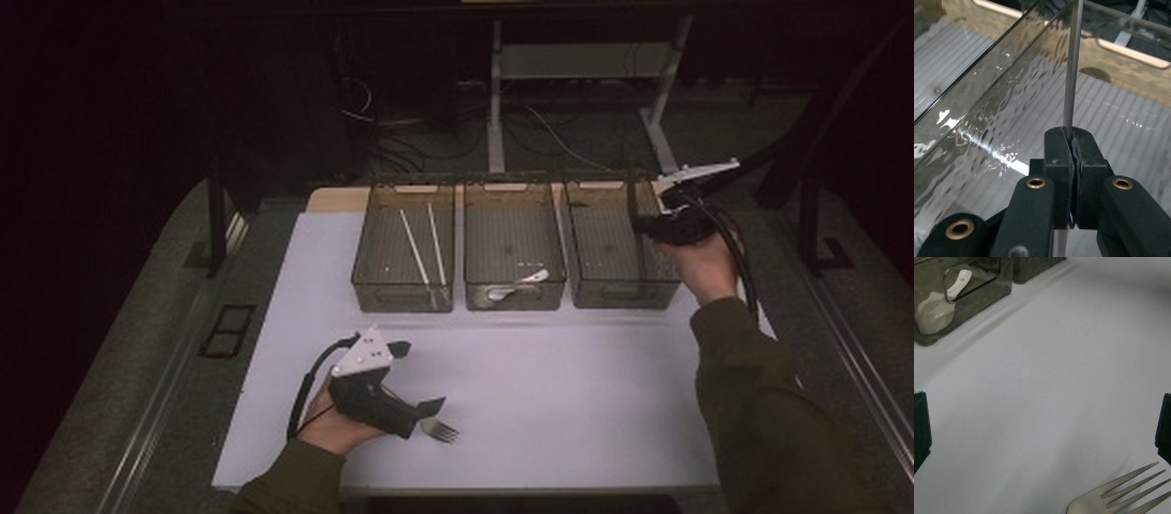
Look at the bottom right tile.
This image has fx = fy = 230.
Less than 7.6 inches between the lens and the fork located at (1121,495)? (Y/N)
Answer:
Y
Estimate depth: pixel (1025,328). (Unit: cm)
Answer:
The camera is 26.0 centimetres from pixel (1025,328).
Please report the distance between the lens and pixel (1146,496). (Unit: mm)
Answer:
152 millimetres.
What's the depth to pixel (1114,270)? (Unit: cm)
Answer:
Roughly 41.0 centimetres from the viewpoint.
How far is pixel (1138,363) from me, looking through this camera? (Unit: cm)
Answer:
Somewhere near 24.4 centimetres.
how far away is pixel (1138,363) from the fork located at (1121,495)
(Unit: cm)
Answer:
Estimated: 14.0 centimetres.
